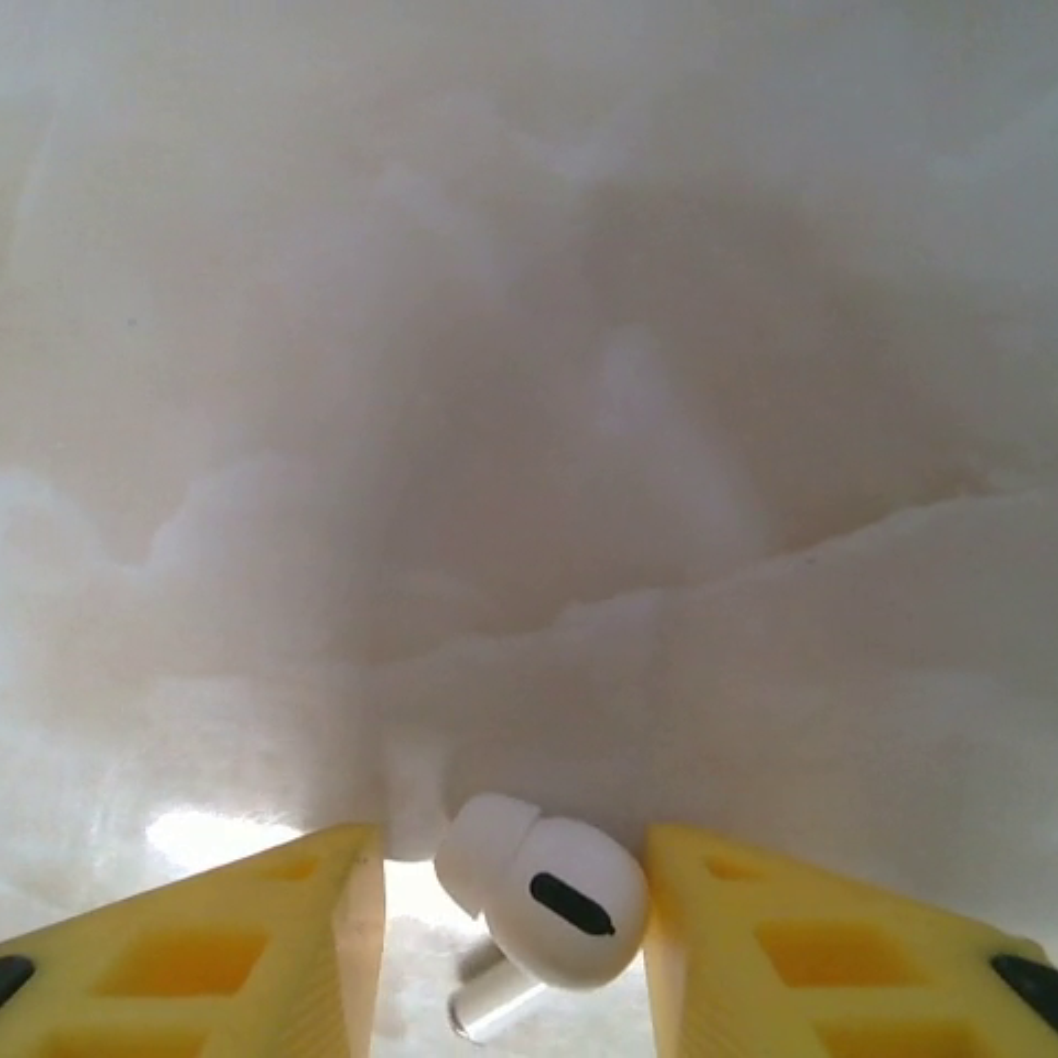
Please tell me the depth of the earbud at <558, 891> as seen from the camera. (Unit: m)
Close to 0.083 m.
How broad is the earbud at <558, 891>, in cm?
Looks like 1.5 cm.
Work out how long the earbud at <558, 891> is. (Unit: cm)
Best guess, 2.3 cm.
